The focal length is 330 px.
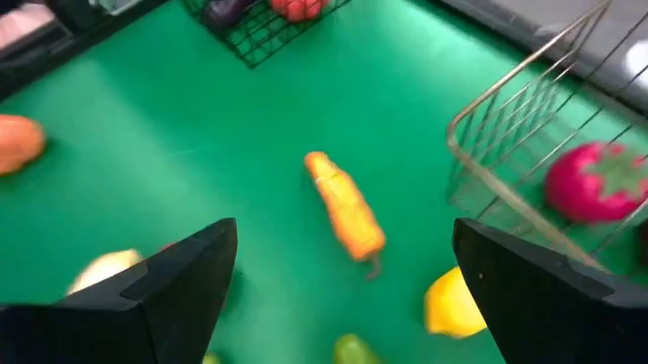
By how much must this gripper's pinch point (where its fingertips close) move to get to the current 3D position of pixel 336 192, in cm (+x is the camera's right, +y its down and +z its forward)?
(0.2, -0.7, 19.6)

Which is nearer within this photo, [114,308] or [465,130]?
[114,308]

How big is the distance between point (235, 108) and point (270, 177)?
0.358ft

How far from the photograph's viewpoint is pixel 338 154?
35.8 centimetres

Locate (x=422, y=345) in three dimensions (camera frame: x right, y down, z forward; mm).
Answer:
(82, 137, 271)

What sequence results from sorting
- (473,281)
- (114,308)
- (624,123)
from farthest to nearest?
(624,123)
(473,281)
(114,308)

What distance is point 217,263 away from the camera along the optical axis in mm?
88

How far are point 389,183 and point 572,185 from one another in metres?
0.15

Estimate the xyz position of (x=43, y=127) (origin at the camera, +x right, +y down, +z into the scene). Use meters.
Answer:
(-0.362, -0.068, 0.420)

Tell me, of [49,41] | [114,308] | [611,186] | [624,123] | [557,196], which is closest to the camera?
[114,308]

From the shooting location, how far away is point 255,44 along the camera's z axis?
445 millimetres

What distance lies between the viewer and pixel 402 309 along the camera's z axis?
284 millimetres

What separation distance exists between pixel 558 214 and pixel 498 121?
0.371 feet

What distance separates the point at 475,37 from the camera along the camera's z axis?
41.1 cm

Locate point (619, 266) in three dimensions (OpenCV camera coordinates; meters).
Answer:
(0.255, 0.074, 0.280)

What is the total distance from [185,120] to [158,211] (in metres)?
0.12

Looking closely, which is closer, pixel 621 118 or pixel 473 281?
pixel 473 281

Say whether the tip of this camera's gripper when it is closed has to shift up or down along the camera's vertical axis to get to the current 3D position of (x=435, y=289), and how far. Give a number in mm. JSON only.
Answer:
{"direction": "down", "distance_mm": 68}

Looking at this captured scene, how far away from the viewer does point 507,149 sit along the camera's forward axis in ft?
1.12

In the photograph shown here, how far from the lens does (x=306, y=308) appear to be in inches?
11.48

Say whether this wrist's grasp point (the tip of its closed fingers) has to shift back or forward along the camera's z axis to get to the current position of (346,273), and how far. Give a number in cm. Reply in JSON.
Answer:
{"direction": "forward", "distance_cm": 19.3}

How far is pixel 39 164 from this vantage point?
15.50 inches

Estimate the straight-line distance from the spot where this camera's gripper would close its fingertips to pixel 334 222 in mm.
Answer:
189

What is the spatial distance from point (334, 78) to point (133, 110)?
0.26m

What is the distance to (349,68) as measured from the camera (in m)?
0.41

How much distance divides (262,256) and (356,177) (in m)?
0.12

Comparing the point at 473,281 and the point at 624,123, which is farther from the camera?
the point at 624,123
